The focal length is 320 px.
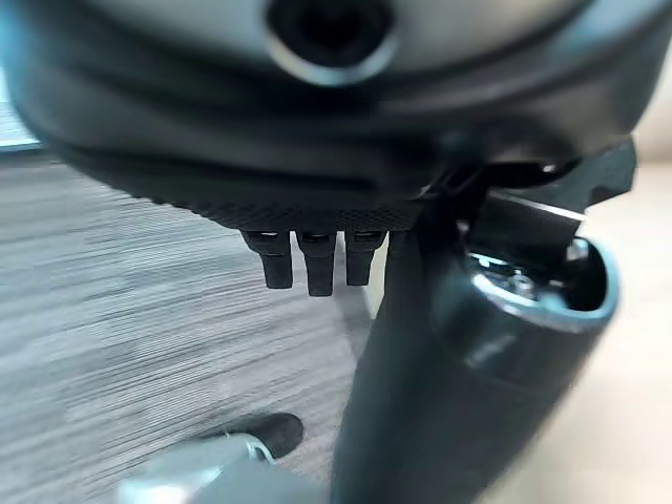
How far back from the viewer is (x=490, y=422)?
0.210 feet

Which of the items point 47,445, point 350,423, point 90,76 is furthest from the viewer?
point 47,445

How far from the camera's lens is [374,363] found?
0.263ft

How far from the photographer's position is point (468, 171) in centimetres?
6.1

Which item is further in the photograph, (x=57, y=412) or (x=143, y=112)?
(x=57, y=412)

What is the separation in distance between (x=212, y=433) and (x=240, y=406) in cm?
5.5

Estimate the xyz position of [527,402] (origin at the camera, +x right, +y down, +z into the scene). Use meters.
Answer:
(0.033, 0.026, 0.060)

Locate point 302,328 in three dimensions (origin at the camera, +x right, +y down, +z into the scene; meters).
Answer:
(-0.094, 0.123, 0.615)

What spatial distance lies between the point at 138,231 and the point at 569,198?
685mm

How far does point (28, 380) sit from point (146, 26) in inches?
26.34

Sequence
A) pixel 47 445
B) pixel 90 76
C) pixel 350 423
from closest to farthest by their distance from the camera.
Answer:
pixel 90 76 < pixel 350 423 < pixel 47 445

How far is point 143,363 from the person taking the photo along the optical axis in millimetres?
526

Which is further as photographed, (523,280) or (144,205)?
(144,205)

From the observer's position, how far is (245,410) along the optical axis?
1.782 ft

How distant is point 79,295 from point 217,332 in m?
0.230

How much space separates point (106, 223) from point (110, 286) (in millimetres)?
120

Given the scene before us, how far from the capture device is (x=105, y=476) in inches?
18.45

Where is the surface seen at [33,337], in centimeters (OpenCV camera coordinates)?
(-50.1, 11.4, 49.6)

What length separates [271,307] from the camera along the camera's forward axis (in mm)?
609

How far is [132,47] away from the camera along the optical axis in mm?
46

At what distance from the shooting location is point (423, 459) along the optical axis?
2.96 inches

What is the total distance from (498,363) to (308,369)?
1.885 feet

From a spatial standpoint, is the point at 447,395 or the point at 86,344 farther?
the point at 86,344
